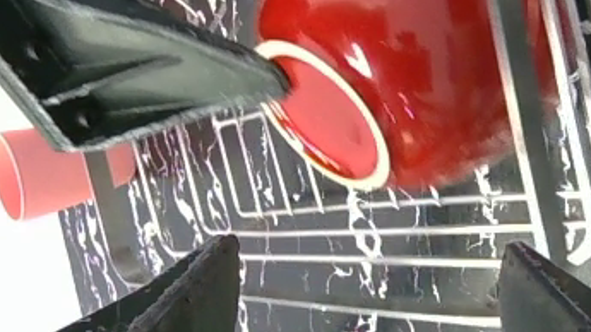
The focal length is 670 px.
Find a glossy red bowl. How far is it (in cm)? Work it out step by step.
Location: (372, 12)
Endpoints: (257, 50), (486, 9)
Size in the image = √((486 - 257)² + (50 - 9)²) = 233 px
Actual size ≈ 7.4 cm
Distance = focal length · actual size / size in the image = 670 · 7.4 / 233 = 21.3 cm
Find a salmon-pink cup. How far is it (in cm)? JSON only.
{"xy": [41, 182], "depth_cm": 53.8}
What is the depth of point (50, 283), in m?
0.804
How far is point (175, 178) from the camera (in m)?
0.564
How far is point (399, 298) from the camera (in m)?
0.396
